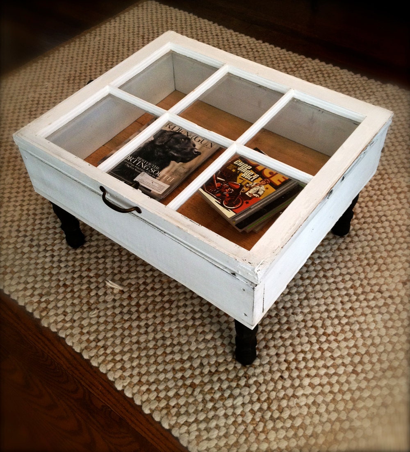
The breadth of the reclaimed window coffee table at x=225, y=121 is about 92 cm.
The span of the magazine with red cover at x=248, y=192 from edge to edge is 20 cm.
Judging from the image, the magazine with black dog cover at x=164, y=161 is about 29 cm long.
